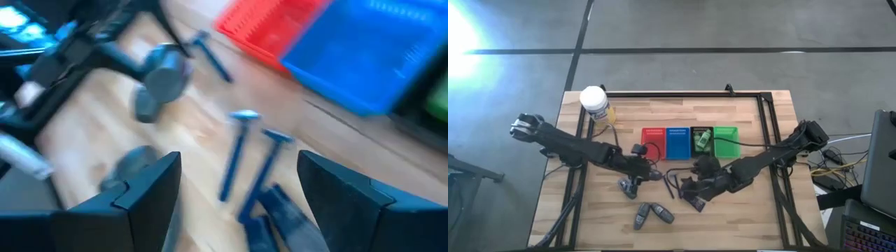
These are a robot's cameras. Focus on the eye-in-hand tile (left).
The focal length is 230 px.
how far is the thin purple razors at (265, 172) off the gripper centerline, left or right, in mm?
38 millimetres to the right to line up with the thin purple razors at (265, 172).
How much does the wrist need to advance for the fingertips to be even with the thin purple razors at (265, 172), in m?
Around 0.136 metres forward.
